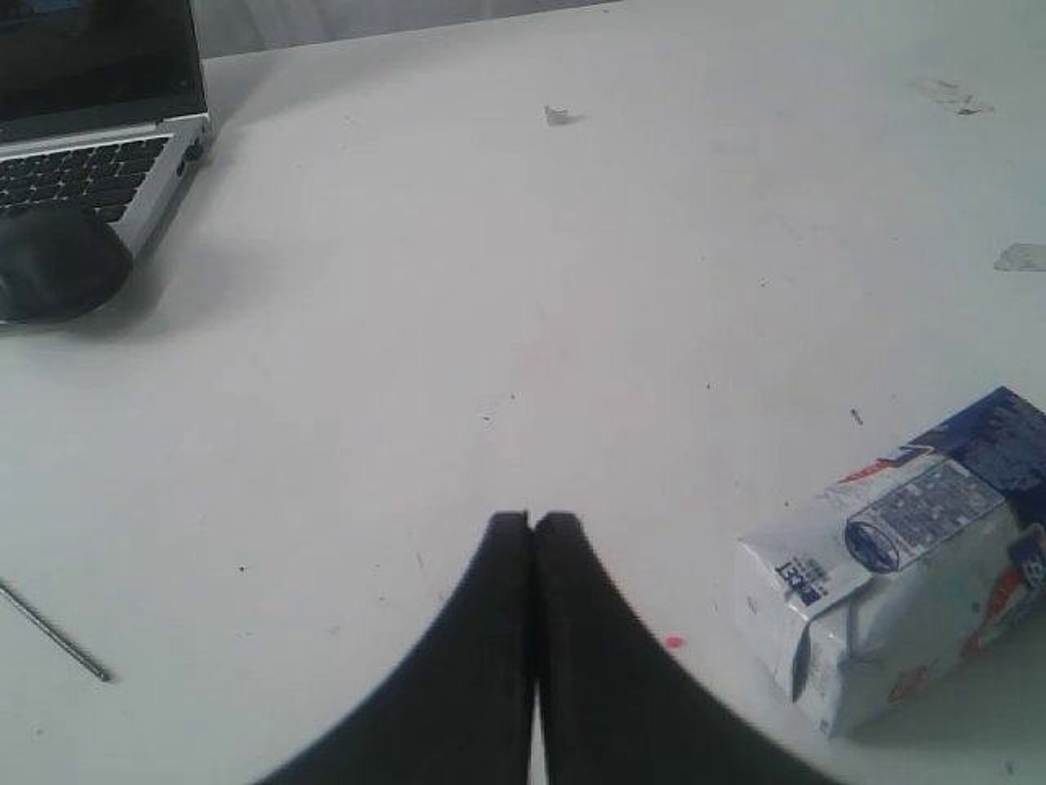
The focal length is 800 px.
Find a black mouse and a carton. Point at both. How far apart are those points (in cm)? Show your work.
Black mouse: at (67, 262), depth ≈ 39.4 cm
Carton: at (912, 563), depth ≈ 19.2 cm
Gap across the image ≈ 32.6 cm
Depth gap = 39.4 - 19.2 = 20.2 cm
Straight-line distance = √(gap across the image² + depth gap²) = √(32.6² + 20.2²) = 38.4 cm
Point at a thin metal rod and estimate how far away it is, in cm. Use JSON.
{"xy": [95, 671], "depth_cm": 26.4}
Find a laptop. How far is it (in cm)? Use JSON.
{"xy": [103, 102], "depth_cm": 55.4}
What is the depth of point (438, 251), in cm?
42.6
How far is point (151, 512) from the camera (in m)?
0.313
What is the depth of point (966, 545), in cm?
19.4
